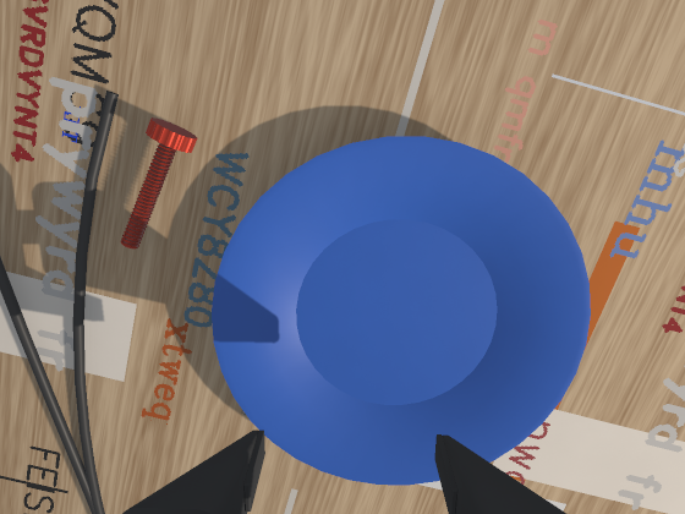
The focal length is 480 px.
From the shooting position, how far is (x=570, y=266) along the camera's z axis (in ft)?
0.667

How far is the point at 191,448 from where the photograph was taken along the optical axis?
248 millimetres

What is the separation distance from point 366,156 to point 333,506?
18.6 centimetres

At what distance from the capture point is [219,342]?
21.3 centimetres

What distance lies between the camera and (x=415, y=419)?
0.234 metres

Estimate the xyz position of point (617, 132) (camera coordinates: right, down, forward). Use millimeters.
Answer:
(115, -52, 203)

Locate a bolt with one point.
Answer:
[155, 176]

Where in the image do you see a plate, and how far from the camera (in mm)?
[400,309], 222 mm

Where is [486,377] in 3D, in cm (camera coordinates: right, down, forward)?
(6.8, 5.7, 22.8)

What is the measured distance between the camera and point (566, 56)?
195mm

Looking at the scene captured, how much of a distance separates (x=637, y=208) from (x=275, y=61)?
0.168 m

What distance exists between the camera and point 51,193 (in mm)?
211

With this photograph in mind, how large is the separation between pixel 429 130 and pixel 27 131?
0.565 ft

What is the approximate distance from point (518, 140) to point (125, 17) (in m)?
0.169

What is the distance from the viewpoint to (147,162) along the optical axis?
0.680ft

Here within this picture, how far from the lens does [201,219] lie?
0.703 feet
